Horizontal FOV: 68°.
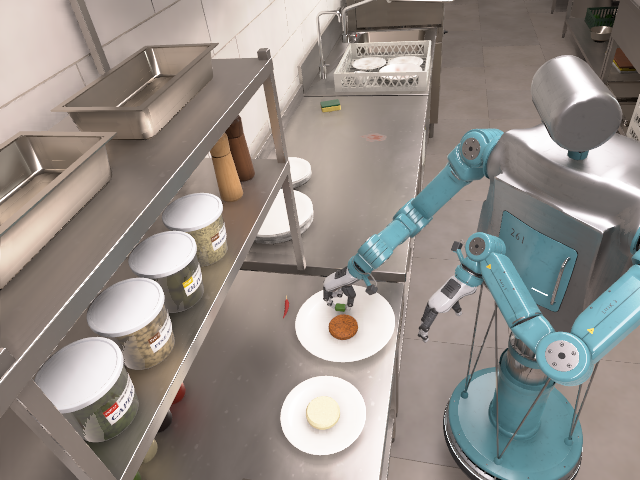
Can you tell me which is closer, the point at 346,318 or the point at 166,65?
the point at 166,65

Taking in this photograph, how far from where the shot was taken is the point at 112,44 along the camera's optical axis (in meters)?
1.109

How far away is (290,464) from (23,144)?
80.3 cm

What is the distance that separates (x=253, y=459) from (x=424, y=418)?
1160 millimetres

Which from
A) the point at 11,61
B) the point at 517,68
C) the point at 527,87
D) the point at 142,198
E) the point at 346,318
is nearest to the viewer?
the point at 142,198

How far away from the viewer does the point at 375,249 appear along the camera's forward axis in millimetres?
1157

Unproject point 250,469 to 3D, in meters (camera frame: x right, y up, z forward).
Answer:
(-0.151, -0.498, 1.028)

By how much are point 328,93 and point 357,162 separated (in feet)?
2.485

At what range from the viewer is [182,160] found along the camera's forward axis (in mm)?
753

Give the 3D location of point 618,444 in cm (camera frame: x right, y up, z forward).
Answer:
(115.9, -79.4, 184.0)

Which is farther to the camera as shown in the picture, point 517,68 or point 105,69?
point 517,68

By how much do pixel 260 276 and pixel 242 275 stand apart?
0.060 meters

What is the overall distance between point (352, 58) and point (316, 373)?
224.1cm

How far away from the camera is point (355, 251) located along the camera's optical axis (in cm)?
154.1

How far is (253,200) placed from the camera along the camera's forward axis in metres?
1.130

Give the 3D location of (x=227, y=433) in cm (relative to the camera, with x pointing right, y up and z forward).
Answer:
(-21.4, -44.8, 109.8)

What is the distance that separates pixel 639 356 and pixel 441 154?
1980mm

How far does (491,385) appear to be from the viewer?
1.794 metres

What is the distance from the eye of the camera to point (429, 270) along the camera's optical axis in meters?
2.683

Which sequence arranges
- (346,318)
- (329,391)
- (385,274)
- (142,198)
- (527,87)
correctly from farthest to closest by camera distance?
(527,87) → (385,274) → (346,318) → (329,391) → (142,198)

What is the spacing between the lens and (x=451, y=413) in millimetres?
1732

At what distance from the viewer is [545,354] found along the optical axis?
0.890m

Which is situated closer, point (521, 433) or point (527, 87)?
point (521, 433)
